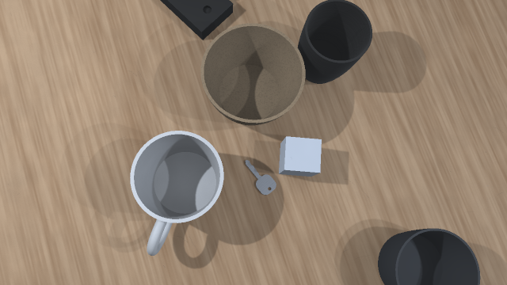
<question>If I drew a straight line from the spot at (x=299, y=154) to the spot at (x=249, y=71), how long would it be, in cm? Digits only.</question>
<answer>12.3</answer>
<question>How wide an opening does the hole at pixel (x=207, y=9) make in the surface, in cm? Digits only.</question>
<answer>1.0</answer>
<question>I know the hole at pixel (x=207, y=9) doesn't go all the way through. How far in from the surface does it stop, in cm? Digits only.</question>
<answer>0.4</answer>
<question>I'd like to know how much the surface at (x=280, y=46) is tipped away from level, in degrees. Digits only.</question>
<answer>81</answer>
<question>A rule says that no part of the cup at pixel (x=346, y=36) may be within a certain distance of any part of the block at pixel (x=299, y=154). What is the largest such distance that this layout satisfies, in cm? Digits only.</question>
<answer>7.0</answer>
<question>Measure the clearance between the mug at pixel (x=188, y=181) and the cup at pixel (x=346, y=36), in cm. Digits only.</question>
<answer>13.7</answer>
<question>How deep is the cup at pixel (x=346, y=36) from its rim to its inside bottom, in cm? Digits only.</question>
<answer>7.8</answer>
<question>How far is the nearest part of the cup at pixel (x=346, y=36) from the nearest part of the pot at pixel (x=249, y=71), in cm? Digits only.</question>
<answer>0.7</answer>
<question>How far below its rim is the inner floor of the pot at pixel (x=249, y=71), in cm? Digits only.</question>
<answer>6.9</answer>
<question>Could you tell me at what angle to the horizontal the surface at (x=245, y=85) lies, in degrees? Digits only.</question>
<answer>0</answer>
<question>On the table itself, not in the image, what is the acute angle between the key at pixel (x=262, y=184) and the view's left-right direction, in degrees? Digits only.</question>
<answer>50</answer>
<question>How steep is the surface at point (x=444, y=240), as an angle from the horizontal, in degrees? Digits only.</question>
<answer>84</answer>
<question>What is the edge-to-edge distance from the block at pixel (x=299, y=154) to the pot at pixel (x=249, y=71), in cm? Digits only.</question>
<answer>2.1</answer>
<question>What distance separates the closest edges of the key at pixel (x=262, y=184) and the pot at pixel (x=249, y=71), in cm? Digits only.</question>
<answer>4.0</answer>
